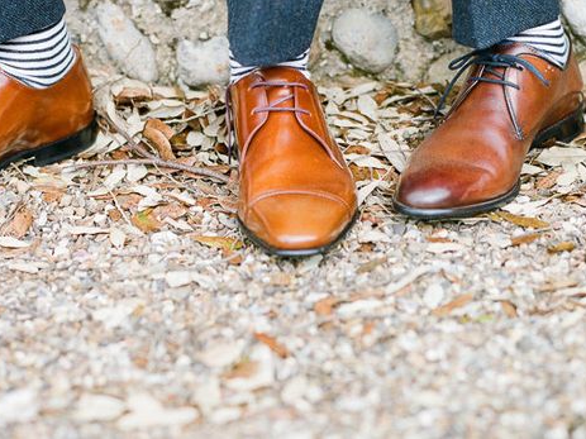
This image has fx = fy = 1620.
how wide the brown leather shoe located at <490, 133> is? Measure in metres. 0.097 m
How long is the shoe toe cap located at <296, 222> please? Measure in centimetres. 9.6 cm
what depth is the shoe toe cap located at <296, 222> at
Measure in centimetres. 142.9 cm
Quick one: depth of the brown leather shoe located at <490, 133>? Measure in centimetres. 153.2 cm
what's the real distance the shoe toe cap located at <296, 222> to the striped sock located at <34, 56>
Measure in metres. 0.337 m
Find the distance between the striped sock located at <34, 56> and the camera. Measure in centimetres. 158.8 cm
